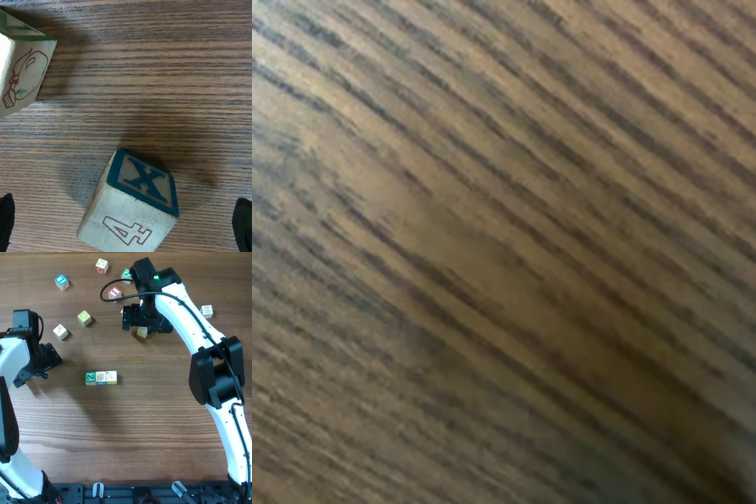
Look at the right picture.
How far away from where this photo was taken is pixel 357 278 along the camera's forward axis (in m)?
0.090

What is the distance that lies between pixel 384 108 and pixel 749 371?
4.8 cm

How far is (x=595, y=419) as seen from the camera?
0.095 meters

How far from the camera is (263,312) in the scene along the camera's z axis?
0.090m

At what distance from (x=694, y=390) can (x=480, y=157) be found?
0.113ft

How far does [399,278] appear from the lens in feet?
0.298

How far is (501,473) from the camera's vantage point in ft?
0.312

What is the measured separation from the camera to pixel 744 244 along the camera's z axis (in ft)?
0.309

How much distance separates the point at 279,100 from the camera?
0.087 m

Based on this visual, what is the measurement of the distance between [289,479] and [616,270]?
4.3 cm

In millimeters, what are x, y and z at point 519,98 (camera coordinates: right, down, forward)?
(1, -16, 90)

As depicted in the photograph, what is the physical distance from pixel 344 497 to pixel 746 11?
0.066 metres

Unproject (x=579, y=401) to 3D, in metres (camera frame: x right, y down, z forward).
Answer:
(0.008, 0.016, 0.095)

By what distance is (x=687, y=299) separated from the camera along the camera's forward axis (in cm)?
9.4

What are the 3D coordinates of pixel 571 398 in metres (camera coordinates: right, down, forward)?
(0.007, 0.016, 0.095)

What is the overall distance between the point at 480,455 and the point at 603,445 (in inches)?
0.54

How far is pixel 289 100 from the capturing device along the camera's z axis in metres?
0.087

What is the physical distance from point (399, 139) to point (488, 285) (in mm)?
18
